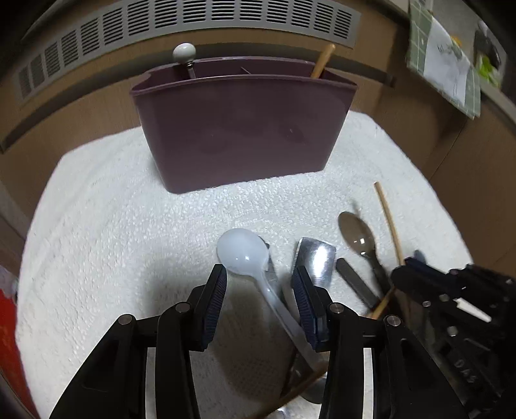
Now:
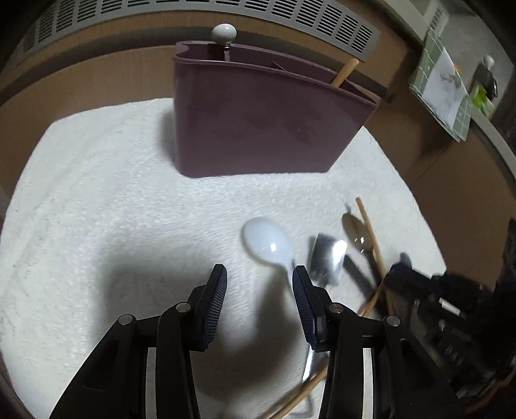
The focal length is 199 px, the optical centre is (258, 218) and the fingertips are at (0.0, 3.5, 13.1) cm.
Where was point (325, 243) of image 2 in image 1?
[310, 248]
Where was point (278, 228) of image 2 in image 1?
[252, 238]
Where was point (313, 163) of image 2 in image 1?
[305, 162]
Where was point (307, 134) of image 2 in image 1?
[292, 133]
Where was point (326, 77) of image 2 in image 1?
[304, 70]
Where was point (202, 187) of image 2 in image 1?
[186, 202]
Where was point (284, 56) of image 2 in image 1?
[253, 59]
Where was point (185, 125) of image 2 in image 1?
[159, 147]
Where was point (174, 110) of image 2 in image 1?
[145, 135]
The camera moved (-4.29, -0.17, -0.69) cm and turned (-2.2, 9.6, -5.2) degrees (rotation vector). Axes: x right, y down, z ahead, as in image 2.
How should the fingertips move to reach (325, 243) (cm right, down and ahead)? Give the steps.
Match in image 1: (310, 248)
Lens distortion: small
With the camera's turn undone = (310, 248) rotated by (2.2, -9.6, 5.2) degrees = (273, 242)
Disparity in x = 273 - 325 = -52 px
Pixels from centre = 273 - 258 = 15 px
Depth = (focal length * move right - pixels from centre * move ahead) / disparity = (199 * (-4.29) - 15 * (-0.69)) / (-52) = (-853.71 - (-10.35)) / (-52) = -843.36 / (-52) = 16.2 cm
Right of the camera ~ 5.7 cm
Down from the camera ~ 2.2 cm
Offset = (right, down, depth) - fingertips = (5.7, 2.2, 16.2) - (0.0, 3.5, 13.1) = (5.7, -1.3, 3.1) cm
Would closing now pinch that exact spot? no
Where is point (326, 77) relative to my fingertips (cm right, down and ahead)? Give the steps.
Match in image 1: (304, 70)
Lens distortion: too large to triangulate
Depth by eye ~ 18.1 cm
Right of the camera ~ 8.0 cm
Down from the camera ~ -16.7 cm
Offset = (right, down, depth) - fingertips = (8.0, -16.7, 18.1) - (0.0, 3.5, 13.1) = (8.0, -20.2, 5.0) cm
Would closing now pinch that exact spot? no
